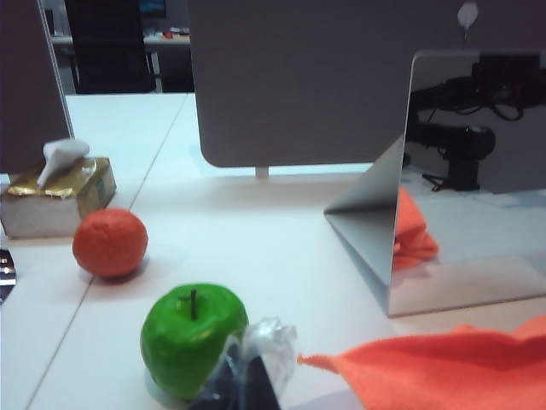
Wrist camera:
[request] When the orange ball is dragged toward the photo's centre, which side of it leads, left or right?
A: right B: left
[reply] A
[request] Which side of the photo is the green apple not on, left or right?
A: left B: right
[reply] B
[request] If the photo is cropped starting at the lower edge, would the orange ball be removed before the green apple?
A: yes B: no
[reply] B
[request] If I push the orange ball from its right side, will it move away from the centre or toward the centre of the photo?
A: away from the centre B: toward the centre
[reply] A
